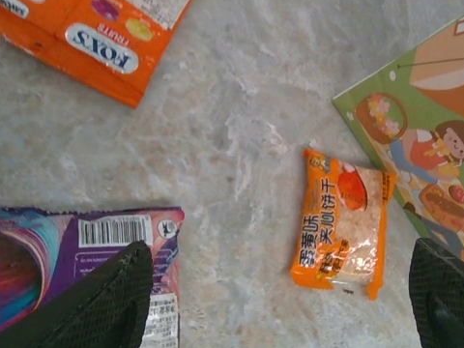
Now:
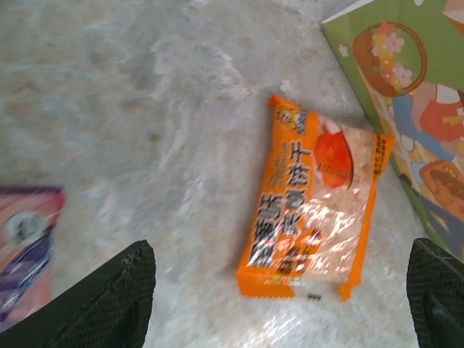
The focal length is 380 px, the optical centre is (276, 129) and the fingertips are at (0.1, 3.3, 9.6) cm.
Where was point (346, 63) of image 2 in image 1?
[353, 125]
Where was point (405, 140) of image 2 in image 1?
[404, 174]
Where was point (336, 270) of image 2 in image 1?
[363, 272]
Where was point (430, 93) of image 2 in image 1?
[413, 136]
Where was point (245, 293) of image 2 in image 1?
[297, 287]
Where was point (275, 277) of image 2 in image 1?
[318, 276]
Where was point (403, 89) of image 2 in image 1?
[395, 136]
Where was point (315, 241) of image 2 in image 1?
[344, 249]
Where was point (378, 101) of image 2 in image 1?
[379, 148]
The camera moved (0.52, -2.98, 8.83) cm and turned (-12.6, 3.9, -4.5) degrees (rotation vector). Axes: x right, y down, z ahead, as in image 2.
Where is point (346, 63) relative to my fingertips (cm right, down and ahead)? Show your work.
Same point in image 1: (353, 125)
Lens distortion: small
Without the rotation = (353, 125) rotated by (12.6, -3.9, 4.5) degrees = (331, 46)
Disparity in y = 46 - 63 = -17 px
Pixels from centre = 46 - 129 = -83 px
Depth = (focal length * move down - pixels from centre * move ahead) / disparity = (380 * (-2.98) - (-83) * 8.83) / (-17) = (-1132.4 - (-732.89)) / (-17) = -399.51 / (-17) = 23.5 cm
Right of the camera = (x - centre x) * depth / focal length = (346 - 276) * 23.5 / 380 = 4.3 cm
Down from the camera = (y - centre y) * depth / focal length = (63 - 129) * 23.5 / 380 = -4.1 cm
From the fingertips = (right, down, depth) - fingertips = (4.3, -4.1, 23.5) - (0.1, 3.3, 9.6) = (4.2, -7.4, 13.9) cm
If I closed now, would that point be between the fingertips? no
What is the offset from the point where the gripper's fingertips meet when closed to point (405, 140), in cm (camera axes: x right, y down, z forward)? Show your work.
Same point in image 1: (404, 174)
Lens distortion: small
Without the rotation = (404, 174) rotated by (12.6, -3.9, 4.5) degrees = (375, 99)
Disparity in y = 99 - 140 = -41 px
Pixels from centre = 99 - 129 = -30 px
Depth = (focal length * move down - pixels from centre * move ahead) / disparity = (380 * (-2.98) - (-30) * 8.83) / (-41) = (-1132.4 - (-264.9)) / (-41) = -867.5 / (-41) = 21.2 cm
Right of the camera = (x - centre x) * depth / focal length = (405 - 276) * 21.2 / 380 = 7.2 cm
Down from the camera = (y - centre y) * depth / focal length = (140 - 129) * 21.2 / 380 = 0.6 cm
From the fingertips = (right, down, depth) - fingertips = (7.2, 0.6, 21.2) - (0.1, 3.3, 9.6) = (7.1, -2.7, 11.6) cm
If I closed now, would that point be between the fingertips? no
